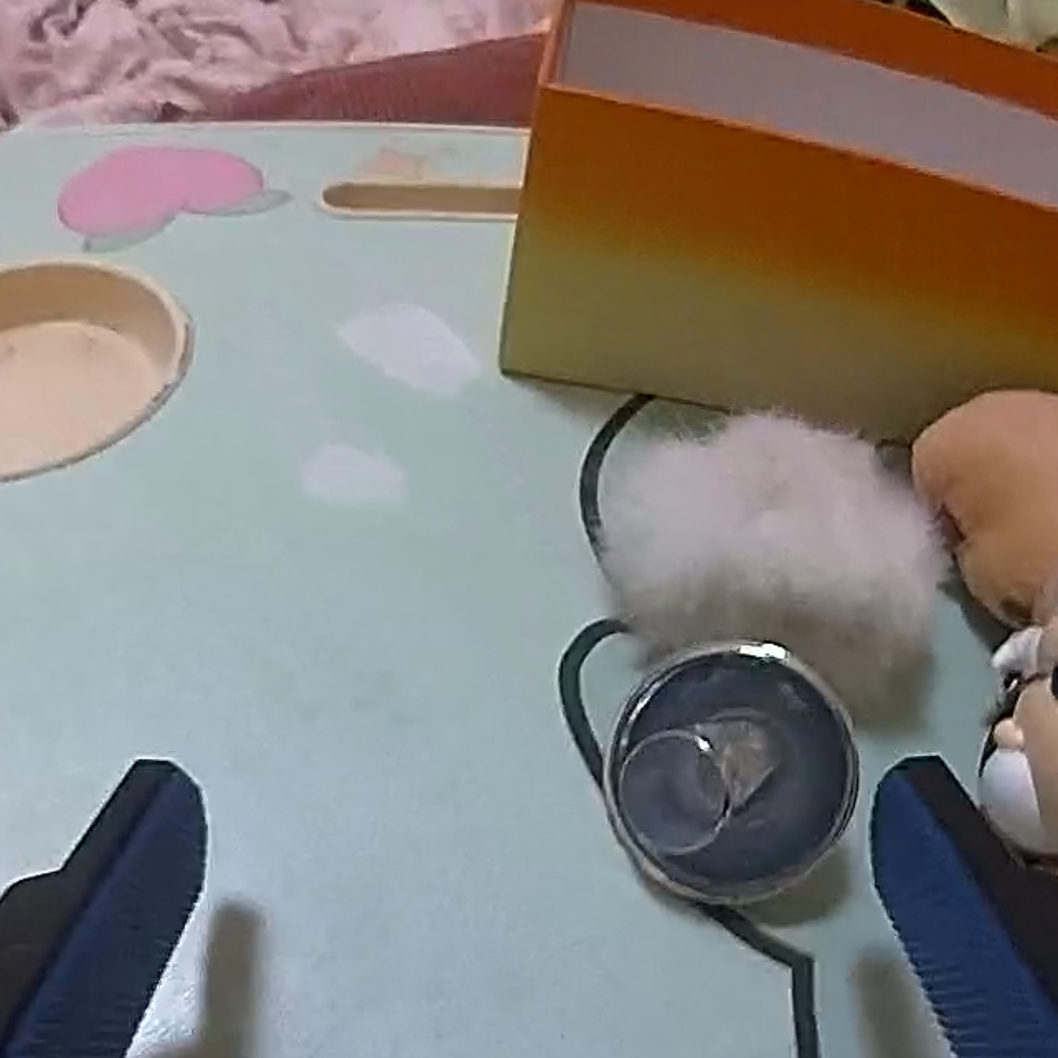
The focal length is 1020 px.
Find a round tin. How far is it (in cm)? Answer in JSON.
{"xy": [733, 766], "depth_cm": 12.9}
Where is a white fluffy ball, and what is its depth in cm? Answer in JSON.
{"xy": [771, 538], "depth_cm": 15.3}
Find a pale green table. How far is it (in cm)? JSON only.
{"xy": [240, 634], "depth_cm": 16.0}
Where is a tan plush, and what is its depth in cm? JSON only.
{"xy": [1025, 476], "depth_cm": 17.1}
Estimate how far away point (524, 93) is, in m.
0.346
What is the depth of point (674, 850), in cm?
12.9
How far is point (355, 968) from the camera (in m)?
0.123
